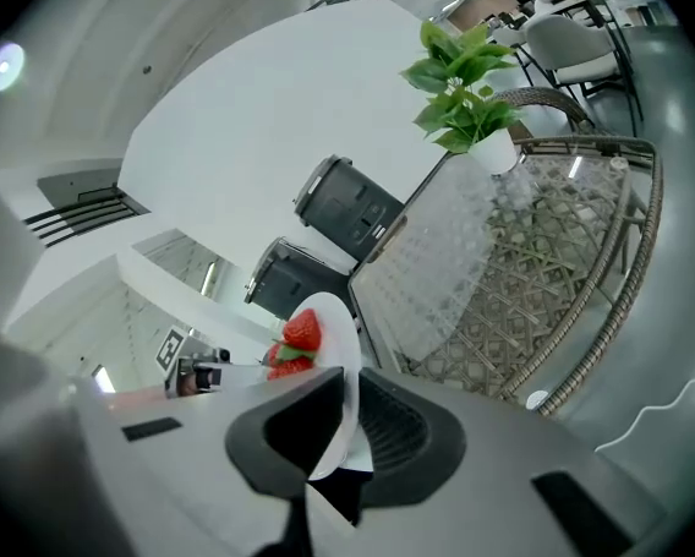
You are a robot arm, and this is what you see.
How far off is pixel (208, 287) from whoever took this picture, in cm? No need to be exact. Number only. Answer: 386
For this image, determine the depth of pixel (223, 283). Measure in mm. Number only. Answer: 3933
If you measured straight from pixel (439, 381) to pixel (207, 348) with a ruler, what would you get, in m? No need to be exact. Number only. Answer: 0.35
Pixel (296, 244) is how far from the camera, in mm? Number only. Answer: 1872
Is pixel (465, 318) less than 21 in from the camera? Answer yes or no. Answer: yes
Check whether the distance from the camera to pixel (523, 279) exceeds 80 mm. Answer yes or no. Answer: yes
